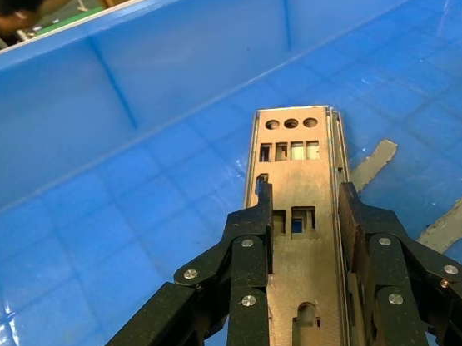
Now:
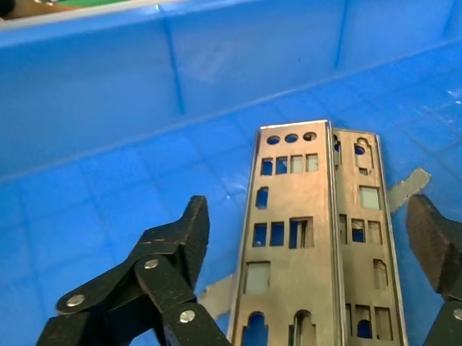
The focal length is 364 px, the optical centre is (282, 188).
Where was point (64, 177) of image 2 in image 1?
[29, 213]
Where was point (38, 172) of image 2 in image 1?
[4, 213]
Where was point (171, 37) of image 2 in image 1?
[101, 54]
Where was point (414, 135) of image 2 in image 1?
[378, 105]
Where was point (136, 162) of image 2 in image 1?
[98, 185]
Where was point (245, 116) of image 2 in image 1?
[203, 118]
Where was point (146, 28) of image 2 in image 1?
[73, 51]
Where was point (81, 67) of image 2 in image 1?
[17, 103]
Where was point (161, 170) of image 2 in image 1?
[123, 188]
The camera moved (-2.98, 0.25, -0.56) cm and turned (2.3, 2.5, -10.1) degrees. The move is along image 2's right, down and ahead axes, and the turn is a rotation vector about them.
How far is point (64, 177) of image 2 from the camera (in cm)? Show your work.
Match in image 1: (29, 213)
Lens distortion: small
With the camera's turn undone = (29, 213) rotated by (-2.3, -2.5, 10.1) degrees = (3, 181)
Parallax in x = 3 - 64 = -61 px
Pixels from centre = 3 - 282 = -279 px
Depth = (focal length * move right - pixels from centre * move ahead) / parallax = (364 * (-2.98) - (-279) * (-0.56)) / (-61) = (-1084.72 - 156.24) / (-61) = -1240.96 / (-61) = 20.3 cm
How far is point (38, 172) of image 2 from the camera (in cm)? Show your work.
Match in image 1: (4, 213)
Lens distortion: small
With the camera's turn undone = (4, 213) rotated by (-2.3, -2.5, 10.1) degrees = (-24, 176)
Parallax in x = -24 - 38 = -62 px
Pixels from centre = -24 - 282 = -306 px
Depth = (focal length * move right - pixels from centre * move ahead) / parallax = (364 * (-2.98) - (-306) * (-0.56)) / (-62) = (-1084.72 - 171.36) / (-62) = -1256.08 / (-62) = 20.3 cm
